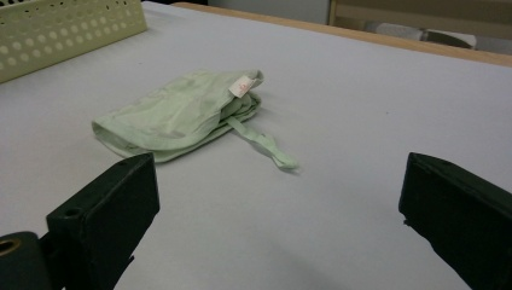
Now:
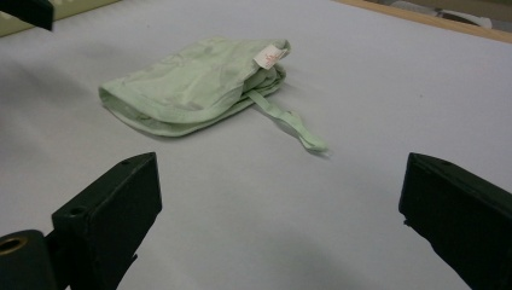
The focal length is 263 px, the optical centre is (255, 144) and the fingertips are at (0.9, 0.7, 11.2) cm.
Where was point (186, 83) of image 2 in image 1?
[170, 114]
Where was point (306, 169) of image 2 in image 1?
[278, 186]
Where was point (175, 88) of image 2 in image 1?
[160, 119]
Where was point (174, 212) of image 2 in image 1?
[156, 230]
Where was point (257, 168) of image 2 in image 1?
[233, 187]
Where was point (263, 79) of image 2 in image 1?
[240, 106]
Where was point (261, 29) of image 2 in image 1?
[242, 61]
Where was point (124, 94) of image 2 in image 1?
[114, 127]
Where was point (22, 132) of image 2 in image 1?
[21, 166]
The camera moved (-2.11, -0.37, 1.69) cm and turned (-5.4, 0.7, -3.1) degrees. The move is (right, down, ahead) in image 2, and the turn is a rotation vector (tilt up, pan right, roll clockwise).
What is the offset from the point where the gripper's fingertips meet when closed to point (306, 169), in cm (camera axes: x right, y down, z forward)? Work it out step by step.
Same point in image 1: (278, 186)
Lens distortion: small
With the camera's turn undone = (278, 186) rotated by (5.4, -0.7, 3.1) degrees = (273, 162)
Shift in x = 273 - 306 = -33 px
Pixels from centre = 273 - 255 = 18 px
Depth = (focal length × move right - pixels from centre × move ahead) / shift = (263 × (-2.11) - 18 × 1.69) / (-33) = (-554.93 - 30.42) / (-33) = -585.35 / (-33) = 17.7 cm
Right of the camera = (x - centre x) × depth / focal length = (306 - 255) × 17.7 / 263 = 3.4 cm
Down from the camera = (y - centre y) × depth / focal length = (169 - 144) × 17.7 / 263 = 1.7 cm
Offset = (right, down, depth) - fingertips = (3.4, 1.7, 17.7) - (0.9, 0.7, 11.2) = (2.5, 1.0, 6.5) cm
Between the fingers? no
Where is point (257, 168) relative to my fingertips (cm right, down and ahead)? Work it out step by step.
Same point in image 1: (233, 187)
Lens distortion: small
With the camera's turn undone = (233, 187) rotated by (5.4, -0.7, 3.1) degrees = (228, 161)
Shift in x = 228 - 257 = -29 px
Pixels from centre = 228 - 255 = -27 px
Depth = (focal length × move right - pixels from centre × move ahead) / shift = (263 × (-2.11) - (-27) × 1.69) / (-29) = (-554.93 - (-45.63)) / (-29) = -509.3 / (-29) = 17.6 cm
Right of the camera = (x - centre x) × depth / focal length = (257 - 255) × 17.6 / 263 = 0.1 cm
Down from the camera = (y - centre y) × depth / focal length = (168 - 144) × 17.6 / 263 = 1.6 cm
Offset = (right, down, depth) - fingertips = (0.1, 1.6, 17.6) - (0.9, 0.7, 11.2) = (-0.8, 0.9, 6.4) cm
Between the fingers? no
